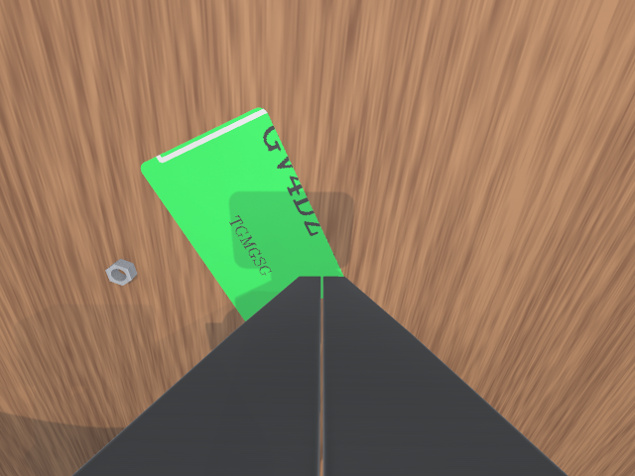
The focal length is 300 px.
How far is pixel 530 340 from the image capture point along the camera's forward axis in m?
0.160

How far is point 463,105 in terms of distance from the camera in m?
0.109

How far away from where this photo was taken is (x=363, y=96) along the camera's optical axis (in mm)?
107

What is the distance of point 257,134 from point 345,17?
0.155 feet

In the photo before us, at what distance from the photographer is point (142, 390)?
0.171 meters

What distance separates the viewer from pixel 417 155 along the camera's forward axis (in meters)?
0.116

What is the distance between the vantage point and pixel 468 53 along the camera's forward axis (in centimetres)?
10.2

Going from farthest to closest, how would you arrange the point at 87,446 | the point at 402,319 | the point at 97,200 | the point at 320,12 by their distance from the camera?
the point at 87,446 → the point at 402,319 → the point at 97,200 → the point at 320,12

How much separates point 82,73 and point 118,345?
125 mm

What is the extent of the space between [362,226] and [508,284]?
0.254 ft

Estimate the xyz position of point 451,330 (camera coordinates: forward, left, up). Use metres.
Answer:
(0.156, -0.069, -0.048)

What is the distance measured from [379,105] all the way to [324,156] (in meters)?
0.026

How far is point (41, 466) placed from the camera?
20.1cm

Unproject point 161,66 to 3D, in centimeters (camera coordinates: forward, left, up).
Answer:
(10.2, 5.3, 5.8)

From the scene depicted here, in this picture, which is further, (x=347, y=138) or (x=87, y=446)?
(x=87, y=446)

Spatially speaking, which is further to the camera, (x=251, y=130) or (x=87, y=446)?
(x=87, y=446)

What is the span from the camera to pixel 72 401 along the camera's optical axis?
0.174 meters
